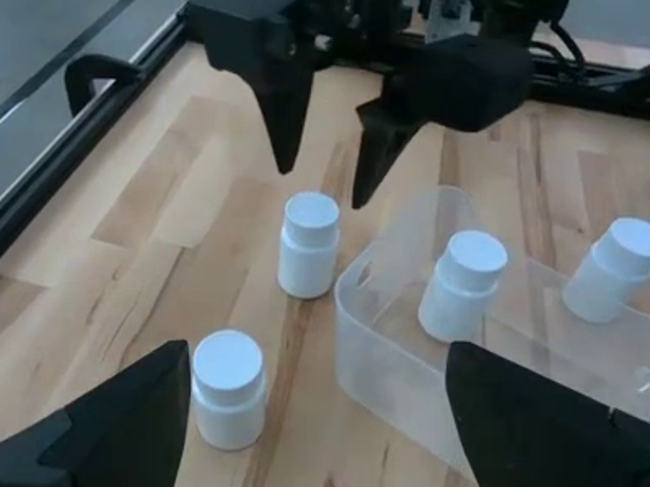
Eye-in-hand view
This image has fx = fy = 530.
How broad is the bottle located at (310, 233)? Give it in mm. Roughly 38mm.
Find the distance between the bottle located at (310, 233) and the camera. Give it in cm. Roughly 35.2cm.
